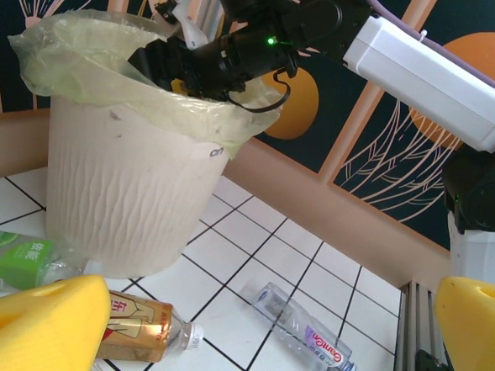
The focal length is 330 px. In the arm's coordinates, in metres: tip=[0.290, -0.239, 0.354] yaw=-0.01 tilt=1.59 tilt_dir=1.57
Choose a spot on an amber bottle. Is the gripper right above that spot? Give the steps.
Amber bottle: at (139, 330)
Going straight down, the gripper lands: below the image
Error right in the image ≈ -0.044 m
Error up in the image ≈ 0.185 m
Image right, in the arm's axes = (cos(yaw), sin(yaw)) = (cos(-0.01), sin(-0.01)) = (1.000, -0.010)
Image up, in the arm's axes = (-sin(yaw), cos(yaw)) = (0.010, 1.000)
Move = error right × image right + error up × image up = -0.044 × (1.000, -0.010) + 0.185 × (0.010, 1.000) = (-0.042, 0.185) m
Goal = tip + move = (0.290, -0.239) + (-0.042, 0.185) = (0.248, -0.054) m
Distance to move = √((-0.042)² + 0.185²) = 0.190 m
Lined up (within 0.02 m)? 0.190 ≥ 0.02, so no
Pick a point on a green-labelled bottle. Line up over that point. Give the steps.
Green-labelled bottle: at (25, 257)
Going straight down, the gripper lands: below the image
Error right in the image ≈ -0.199 m
Error up in the image ≈ 0.236 m
Image right, in the arm's axes = (cos(yaw), sin(yaw)) = (cos(-0.01), sin(-0.01)) = (1.000, -0.010)
Image up, in the arm's axes = (-sin(yaw), cos(yaw)) = (0.010, 1.000)
Move = error right × image right + error up × image up = -0.199 × (1.000, -0.010) + 0.236 × (0.010, 1.000) = (-0.197, 0.238) m
Goal = tip + move = (0.290, -0.239) + (-0.197, 0.238) = (0.093, -0.001) m
Distance to move = √((-0.197)² + 0.238²) = 0.309 m
Already lined up (within 0.02 m)? 0.309 ≥ 0.02, so no
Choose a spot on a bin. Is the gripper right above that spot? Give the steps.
Bin: at (118, 186)
Going straight down, the gripper lands: below the image
Error right in the image ≈ -0.126 m
Error up in the image ≈ 0.276 m
Image right, in the arm's axes = (cos(yaw), sin(yaw)) = (cos(-0.01), sin(-0.01)) = (1.000, -0.010)
Image up, in the arm's axes = (-sin(yaw), cos(yaw)) = (0.010, 1.000)
Move = error right × image right + error up × image up = -0.126 × (1.000, -0.010) + 0.276 × (0.010, 1.000) = (-0.123, 0.277) m
Goal = tip + move = (0.290, -0.239) + (-0.123, 0.277) = (0.167, 0.038) m
Distance to move = √((-0.123)² + 0.277²) = 0.303 m
Lined up (within 0.02 m)? 0.303 ≥ 0.02, so no
